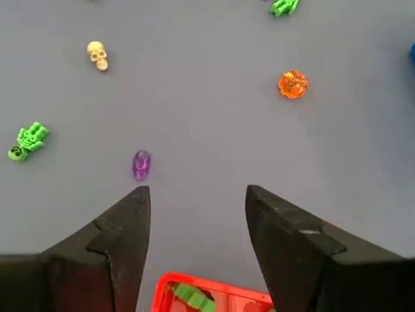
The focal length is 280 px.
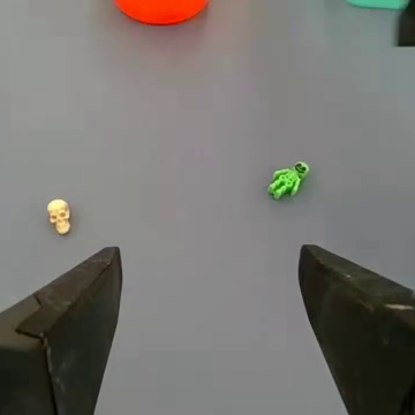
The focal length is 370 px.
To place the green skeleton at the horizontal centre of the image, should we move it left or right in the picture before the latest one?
right

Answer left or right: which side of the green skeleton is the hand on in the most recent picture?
left

